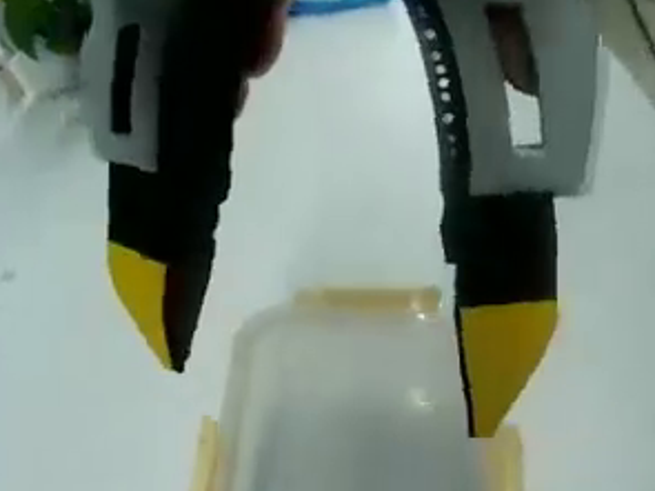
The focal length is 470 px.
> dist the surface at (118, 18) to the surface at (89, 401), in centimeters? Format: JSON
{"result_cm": 24.7}
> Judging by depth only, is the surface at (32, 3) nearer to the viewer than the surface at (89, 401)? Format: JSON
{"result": false}
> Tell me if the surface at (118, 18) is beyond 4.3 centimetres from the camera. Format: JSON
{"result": true}
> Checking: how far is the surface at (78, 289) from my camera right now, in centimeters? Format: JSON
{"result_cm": 32.9}
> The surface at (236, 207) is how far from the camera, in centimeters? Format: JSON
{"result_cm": 35.5}
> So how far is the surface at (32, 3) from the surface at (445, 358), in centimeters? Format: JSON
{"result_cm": 57.6}
